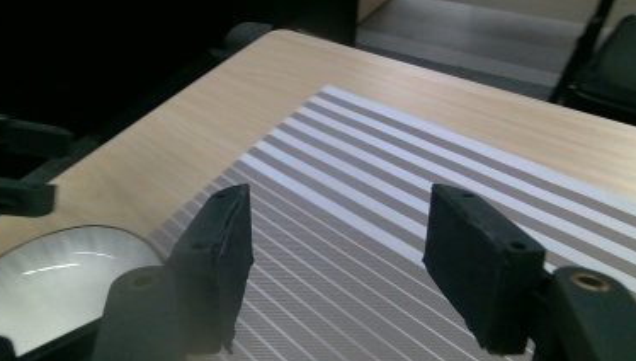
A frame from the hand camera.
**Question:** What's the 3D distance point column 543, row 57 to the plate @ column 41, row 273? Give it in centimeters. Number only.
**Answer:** 181.3

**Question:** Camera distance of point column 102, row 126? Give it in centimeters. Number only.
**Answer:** 125.7

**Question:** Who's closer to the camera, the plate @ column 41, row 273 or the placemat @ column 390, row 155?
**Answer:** plate

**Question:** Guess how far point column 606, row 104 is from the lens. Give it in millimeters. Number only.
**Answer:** 752

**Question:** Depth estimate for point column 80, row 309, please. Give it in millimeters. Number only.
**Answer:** 272

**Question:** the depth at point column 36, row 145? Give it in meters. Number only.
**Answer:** 0.269

